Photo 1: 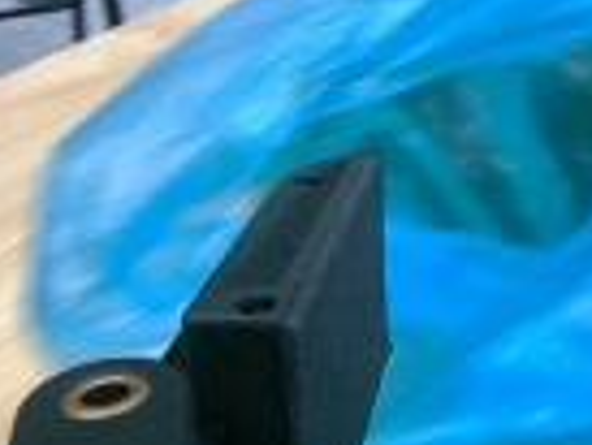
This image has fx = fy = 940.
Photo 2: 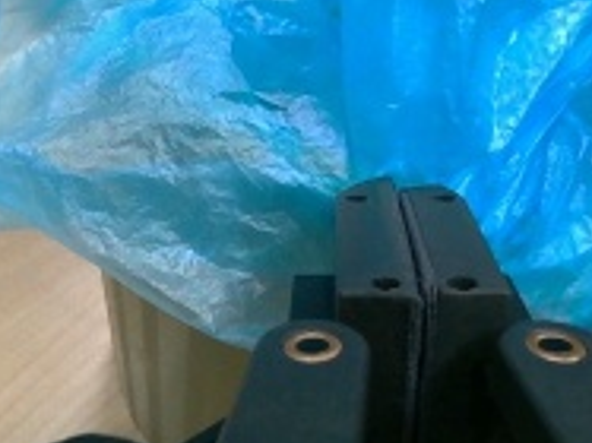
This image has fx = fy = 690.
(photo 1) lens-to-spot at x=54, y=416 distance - 7.1 cm
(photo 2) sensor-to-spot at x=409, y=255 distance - 9.0 cm
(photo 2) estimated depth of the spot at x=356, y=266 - 8.6 cm
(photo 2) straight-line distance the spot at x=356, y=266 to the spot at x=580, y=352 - 2.8 cm
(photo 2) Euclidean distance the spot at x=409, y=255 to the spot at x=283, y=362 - 2.7 cm
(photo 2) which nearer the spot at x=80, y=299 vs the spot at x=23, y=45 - the spot at x=23, y=45
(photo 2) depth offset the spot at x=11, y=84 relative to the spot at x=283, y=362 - 7.1 cm
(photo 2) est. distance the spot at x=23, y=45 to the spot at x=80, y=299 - 18.9 cm
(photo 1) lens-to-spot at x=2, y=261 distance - 47.3 cm
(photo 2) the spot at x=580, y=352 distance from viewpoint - 7.3 cm
